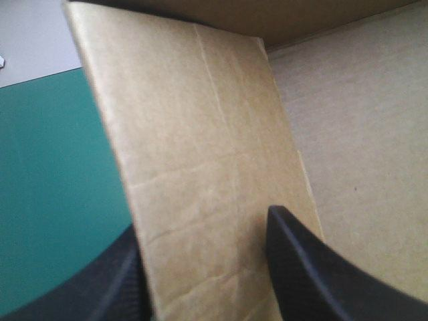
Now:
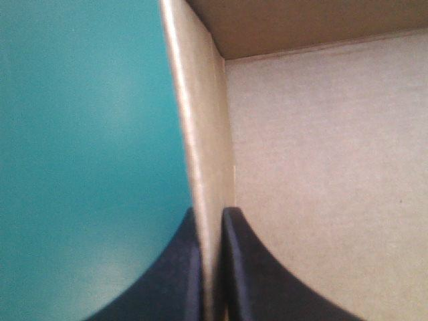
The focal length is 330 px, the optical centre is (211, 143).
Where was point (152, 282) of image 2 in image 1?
on the gripper
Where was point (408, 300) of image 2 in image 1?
hidden
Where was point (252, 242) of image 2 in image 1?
on the gripper
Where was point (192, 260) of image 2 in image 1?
on the gripper
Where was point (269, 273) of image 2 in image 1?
on the gripper
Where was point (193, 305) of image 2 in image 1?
on the gripper
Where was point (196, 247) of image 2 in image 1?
on the gripper
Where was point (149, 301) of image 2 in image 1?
on the gripper
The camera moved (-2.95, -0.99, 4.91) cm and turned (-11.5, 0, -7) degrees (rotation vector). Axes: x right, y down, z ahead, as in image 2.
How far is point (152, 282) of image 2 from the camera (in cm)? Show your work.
In image 1: it moves with the camera, so can't triangulate
Depth by eye ≈ 7.3 cm
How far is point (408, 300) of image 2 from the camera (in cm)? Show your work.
In image 1: hidden, so can't triangulate
Depth by eye ≈ 15.5 cm
